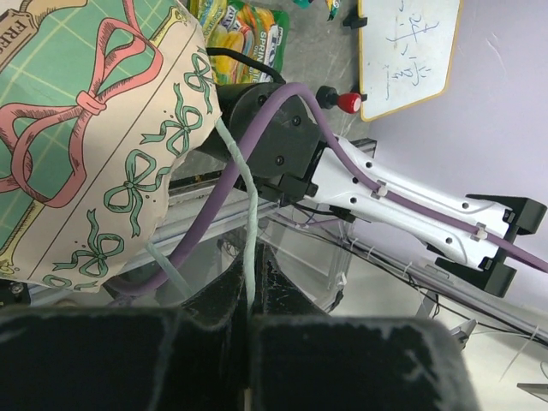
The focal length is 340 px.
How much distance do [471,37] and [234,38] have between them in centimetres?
56.6

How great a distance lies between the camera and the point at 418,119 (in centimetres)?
80.4

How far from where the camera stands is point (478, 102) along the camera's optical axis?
71.2 cm

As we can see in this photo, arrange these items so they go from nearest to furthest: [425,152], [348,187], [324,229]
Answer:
[348,187] → [425,152] → [324,229]

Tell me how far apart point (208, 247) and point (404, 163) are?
56.4cm

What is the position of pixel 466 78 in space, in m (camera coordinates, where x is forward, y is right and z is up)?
(0.714, 0.416, 0.279)

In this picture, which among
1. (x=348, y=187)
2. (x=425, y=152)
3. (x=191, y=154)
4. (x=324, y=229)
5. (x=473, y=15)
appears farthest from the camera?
(x=324, y=229)

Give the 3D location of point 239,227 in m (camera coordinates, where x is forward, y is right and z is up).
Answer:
(0.577, -0.058, -0.033)

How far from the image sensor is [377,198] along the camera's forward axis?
0.967 feet

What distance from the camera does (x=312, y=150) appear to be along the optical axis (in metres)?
0.23

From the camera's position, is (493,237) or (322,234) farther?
(322,234)

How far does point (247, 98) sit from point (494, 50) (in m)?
0.71

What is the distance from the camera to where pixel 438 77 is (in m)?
0.72

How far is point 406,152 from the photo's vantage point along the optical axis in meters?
0.84

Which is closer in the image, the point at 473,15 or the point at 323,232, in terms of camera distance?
the point at 473,15

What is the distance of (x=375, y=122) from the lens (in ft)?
2.87

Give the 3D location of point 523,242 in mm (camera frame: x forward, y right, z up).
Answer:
(725, 548, -76)

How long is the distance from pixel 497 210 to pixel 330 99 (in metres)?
0.38

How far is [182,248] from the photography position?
0.15 meters

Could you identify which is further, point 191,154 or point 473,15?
point 473,15

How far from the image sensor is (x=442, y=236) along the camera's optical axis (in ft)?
0.98

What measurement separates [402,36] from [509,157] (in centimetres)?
34.6

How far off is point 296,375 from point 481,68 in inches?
33.18
